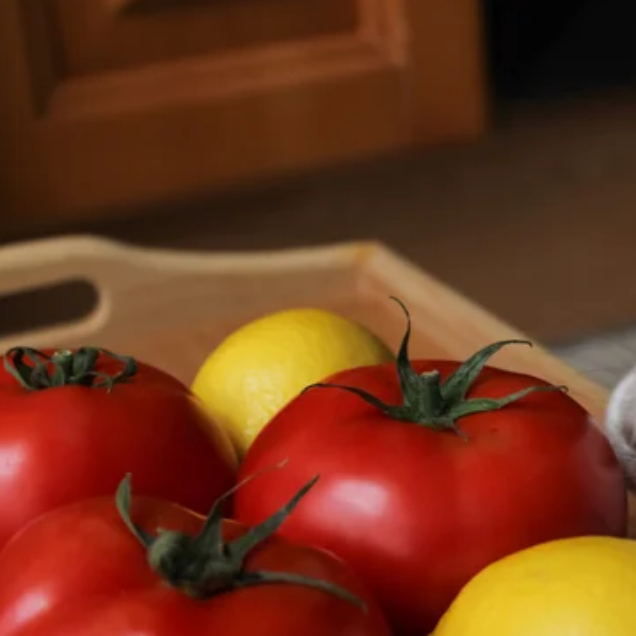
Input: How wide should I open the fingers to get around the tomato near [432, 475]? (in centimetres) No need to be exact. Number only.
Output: 8
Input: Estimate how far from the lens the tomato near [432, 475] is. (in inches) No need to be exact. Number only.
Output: 18
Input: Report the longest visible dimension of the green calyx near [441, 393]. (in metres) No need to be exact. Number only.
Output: 0.06
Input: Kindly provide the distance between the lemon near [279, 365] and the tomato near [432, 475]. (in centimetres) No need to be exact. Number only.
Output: 10
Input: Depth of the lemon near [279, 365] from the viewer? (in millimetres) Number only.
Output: 540
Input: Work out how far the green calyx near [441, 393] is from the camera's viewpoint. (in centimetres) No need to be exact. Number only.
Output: 47
